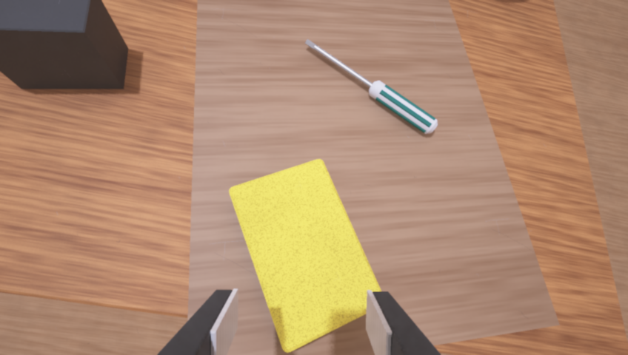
I want to know how far the sponge near (304,252) is from the camera. Give it in cm. Round it.
20 cm
Which is the closer of the two, the box near (61,45) or the screwdriver near (387,97)?
The box
camera to pixel (595,203) distance pls
Give it in cm. Round it.
28 cm
Work out how far pixel (77,8) is from the camera's viewpoint. Give it in cm. Round it.
20 cm
Length of the straight line joining the sponge near (304,252) and the box near (61,45), in cm? Round it.
21 cm
